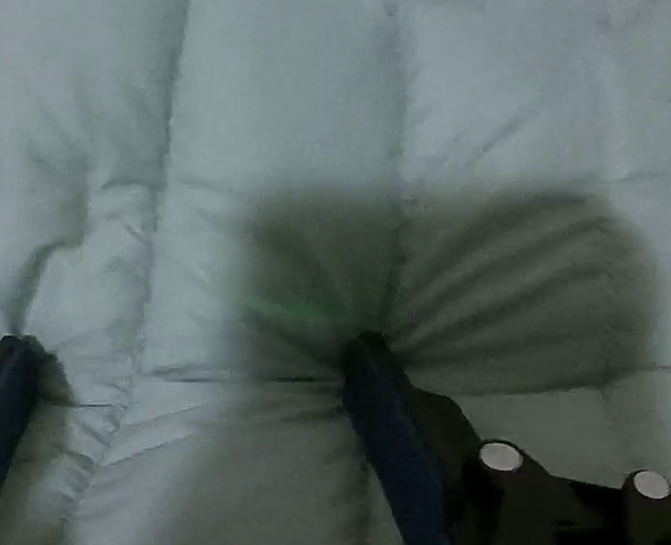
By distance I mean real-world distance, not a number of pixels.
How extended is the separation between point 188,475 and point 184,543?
0.51 inches

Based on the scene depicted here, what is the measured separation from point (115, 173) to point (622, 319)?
120 mm

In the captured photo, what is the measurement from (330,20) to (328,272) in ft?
0.200

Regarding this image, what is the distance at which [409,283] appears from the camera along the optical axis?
0.395 feet

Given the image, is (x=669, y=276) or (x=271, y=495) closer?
(x=271, y=495)

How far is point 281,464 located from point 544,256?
7.1 centimetres

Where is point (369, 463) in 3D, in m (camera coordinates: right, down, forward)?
(0.008, 0.037, 0.106)

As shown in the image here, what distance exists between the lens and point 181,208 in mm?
110

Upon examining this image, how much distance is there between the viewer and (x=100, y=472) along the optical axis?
0.095m

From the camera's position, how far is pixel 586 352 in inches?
4.83

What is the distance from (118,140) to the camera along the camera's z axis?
0.365 feet

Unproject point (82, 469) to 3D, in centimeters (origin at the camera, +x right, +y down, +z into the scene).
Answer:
(-4.5, 3.9, 9.5)

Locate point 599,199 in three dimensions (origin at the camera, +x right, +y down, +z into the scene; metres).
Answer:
(0.065, -0.015, 0.127)

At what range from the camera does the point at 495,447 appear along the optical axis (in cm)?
8.4

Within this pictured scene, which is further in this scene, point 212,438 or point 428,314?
point 428,314

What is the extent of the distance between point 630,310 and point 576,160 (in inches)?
1.48

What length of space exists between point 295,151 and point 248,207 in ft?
0.052

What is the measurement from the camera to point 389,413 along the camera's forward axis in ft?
0.313

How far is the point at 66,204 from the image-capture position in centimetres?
10.7

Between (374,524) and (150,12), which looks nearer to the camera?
(374,524)

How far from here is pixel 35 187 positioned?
10.5cm
